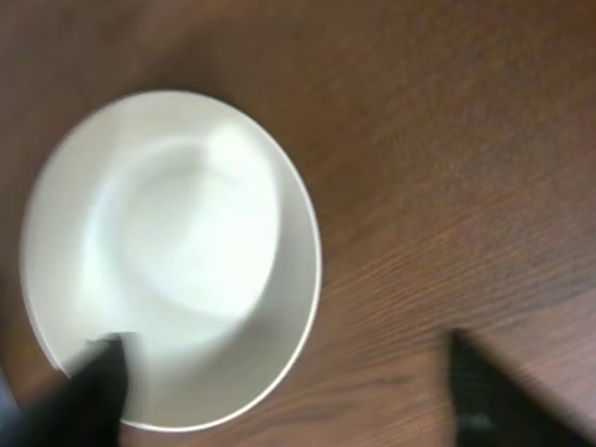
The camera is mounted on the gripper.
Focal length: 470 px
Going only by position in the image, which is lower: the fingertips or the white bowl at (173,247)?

the fingertips

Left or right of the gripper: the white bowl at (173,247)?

left

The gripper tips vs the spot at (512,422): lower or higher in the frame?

higher

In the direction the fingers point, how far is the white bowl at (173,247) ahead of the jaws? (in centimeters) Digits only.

21

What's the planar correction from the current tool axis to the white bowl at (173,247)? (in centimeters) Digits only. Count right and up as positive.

[-7, -10]

